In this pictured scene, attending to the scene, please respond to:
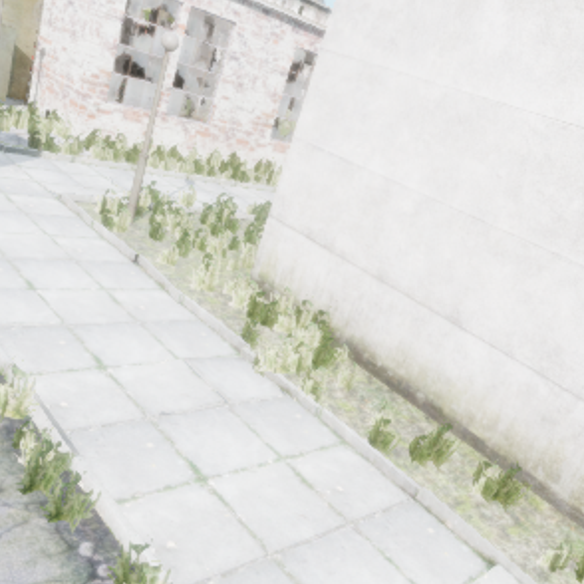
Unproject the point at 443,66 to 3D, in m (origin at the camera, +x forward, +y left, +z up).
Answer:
(8.34, -1.94, 2.87)

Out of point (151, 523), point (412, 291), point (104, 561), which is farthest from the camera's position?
point (412, 291)

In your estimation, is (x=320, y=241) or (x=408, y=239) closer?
(x=408, y=239)

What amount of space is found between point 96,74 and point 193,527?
15.6 metres

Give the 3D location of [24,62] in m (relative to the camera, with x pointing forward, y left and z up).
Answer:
(19.84, 8.21, 6.99)

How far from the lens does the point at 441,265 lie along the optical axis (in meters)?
8.33

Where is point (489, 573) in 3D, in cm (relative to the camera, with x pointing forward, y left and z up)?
(563, -179, -255)

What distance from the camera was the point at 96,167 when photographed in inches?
612

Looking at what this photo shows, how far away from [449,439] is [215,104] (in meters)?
15.6

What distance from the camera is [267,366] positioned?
25.8ft

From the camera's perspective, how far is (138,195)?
1207 centimetres

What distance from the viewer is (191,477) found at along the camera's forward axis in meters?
5.67

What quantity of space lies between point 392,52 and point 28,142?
9.82 meters

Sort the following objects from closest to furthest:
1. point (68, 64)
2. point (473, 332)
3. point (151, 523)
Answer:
point (151, 523) < point (473, 332) < point (68, 64)

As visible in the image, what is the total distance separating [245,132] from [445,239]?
14.8 metres

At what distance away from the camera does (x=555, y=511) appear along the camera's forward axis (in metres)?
7.16

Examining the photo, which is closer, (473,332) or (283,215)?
(473,332)

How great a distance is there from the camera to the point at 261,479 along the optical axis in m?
5.97

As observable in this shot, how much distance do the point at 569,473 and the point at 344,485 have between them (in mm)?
2741

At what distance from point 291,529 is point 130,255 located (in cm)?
619

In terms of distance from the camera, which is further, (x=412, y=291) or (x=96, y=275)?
(x=96, y=275)

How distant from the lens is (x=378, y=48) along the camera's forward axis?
9079 millimetres

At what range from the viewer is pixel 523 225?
7.56 meters
